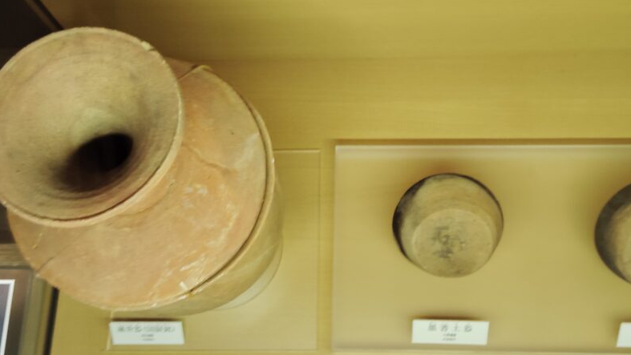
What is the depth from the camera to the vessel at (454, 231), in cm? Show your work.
Edge pixels: (392, 224), (504, 224)
Real size across the view ≈ 14.2 cm
Size in the image = 504 - 392 = 112 px
Focal length ≈ 660 px
Distance = focal length × real size / size in the image = 660 × 14.2 / 112 = 83.7 cm
